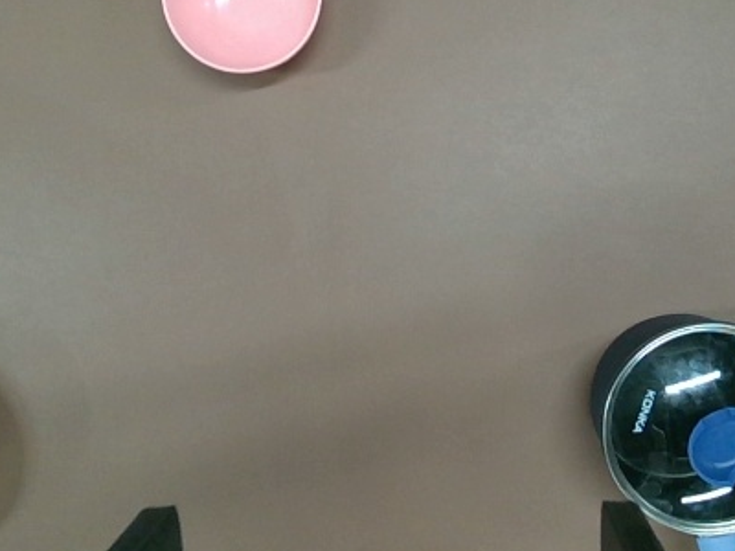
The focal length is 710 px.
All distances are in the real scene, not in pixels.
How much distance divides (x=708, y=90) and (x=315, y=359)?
0.436 metres

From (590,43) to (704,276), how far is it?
23.6cm

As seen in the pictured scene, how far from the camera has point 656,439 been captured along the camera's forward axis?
22.29 inches

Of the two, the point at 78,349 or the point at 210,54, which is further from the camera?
the point at 78,349

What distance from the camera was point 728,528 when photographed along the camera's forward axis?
22.62 inches

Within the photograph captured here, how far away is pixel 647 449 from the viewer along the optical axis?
56.9cm

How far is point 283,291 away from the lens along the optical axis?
67.7cm

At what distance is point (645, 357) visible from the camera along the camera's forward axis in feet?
1.816

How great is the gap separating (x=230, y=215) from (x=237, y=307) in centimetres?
8.6

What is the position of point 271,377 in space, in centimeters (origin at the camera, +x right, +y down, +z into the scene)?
(-8.9, 9.6, 68.6)

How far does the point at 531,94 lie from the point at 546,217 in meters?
0.112

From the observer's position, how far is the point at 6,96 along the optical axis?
2.299ft

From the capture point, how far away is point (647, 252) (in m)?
0.625

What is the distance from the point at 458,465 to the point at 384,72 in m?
0.371

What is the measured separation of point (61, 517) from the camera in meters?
0.729

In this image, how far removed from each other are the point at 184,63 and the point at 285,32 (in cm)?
10.1

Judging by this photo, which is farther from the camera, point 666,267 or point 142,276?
point 142,276

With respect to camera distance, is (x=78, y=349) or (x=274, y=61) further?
(x=78, y=349)

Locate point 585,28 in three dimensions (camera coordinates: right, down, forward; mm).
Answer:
(196, -222, 616)

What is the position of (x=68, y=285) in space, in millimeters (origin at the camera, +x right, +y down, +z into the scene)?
(-282, 9, 707)

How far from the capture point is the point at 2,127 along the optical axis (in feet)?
2.309
